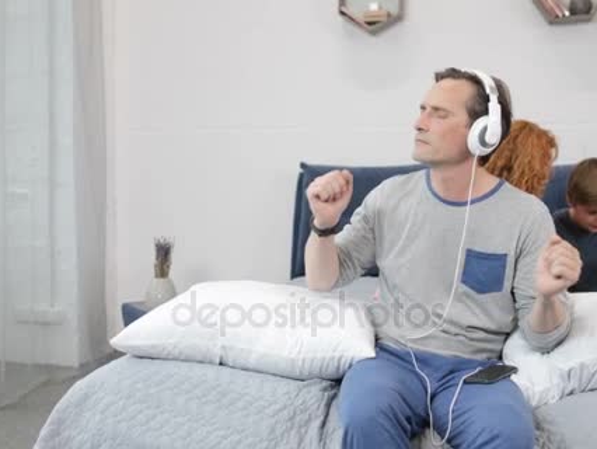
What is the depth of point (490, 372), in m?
1.270
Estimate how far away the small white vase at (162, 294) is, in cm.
258.2
